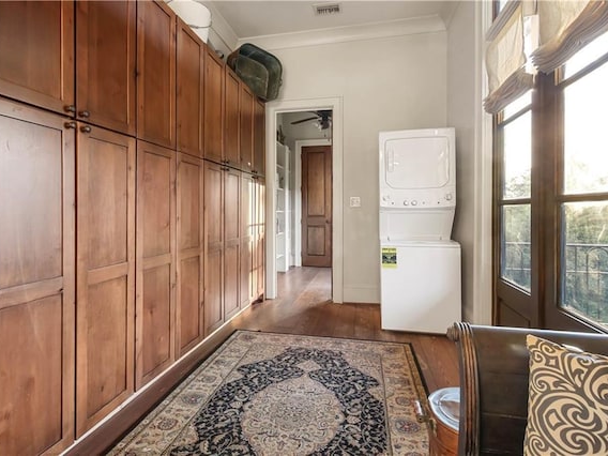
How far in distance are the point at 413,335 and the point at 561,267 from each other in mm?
1352

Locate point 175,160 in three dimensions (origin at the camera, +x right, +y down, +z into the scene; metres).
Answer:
(-0.83, -0.44, 2.04)

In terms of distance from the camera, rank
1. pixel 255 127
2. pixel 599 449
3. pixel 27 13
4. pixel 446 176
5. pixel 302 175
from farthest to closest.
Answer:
pixel 302 175, pixel 255 127, pixel 446 176, pixel 27 13, pixel 599 449

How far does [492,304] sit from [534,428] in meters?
2.01

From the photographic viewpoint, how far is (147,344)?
1.81 m

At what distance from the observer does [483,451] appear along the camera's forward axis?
777 mm

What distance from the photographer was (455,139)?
296 cm

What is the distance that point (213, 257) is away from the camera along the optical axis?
8.43 ft

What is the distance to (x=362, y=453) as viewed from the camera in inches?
53.2

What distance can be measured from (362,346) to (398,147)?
1748 millimetres

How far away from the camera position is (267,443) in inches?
55.1

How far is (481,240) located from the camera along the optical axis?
2475 mm

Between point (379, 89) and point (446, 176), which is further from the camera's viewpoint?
point (379, 89)

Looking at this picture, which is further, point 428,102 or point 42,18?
point 428,102

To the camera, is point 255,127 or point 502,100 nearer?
point 502,100

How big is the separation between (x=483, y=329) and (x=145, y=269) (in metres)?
1.65

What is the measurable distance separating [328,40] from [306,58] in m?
0.30

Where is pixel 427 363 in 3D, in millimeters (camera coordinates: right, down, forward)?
(846, 928, 2190)

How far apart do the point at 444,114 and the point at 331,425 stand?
125 inches

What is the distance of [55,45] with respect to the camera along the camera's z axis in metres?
1.22

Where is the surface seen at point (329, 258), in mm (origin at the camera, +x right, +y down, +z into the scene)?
(488, 594, 6201)

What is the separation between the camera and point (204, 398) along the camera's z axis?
173 cm

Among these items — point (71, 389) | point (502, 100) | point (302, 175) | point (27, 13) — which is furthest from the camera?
point (302, 175)
